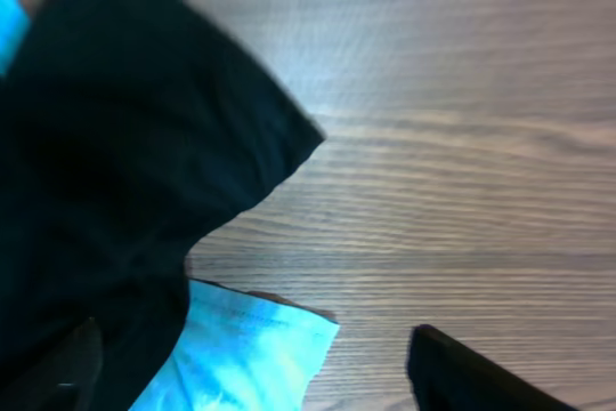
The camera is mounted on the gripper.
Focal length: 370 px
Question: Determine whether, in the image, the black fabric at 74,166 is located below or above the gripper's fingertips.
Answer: above

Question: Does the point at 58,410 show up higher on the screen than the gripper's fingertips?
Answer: no

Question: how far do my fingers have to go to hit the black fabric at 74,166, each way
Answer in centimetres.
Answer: left: 8.0cm; up: 1.6cm; forward: 8.4cm

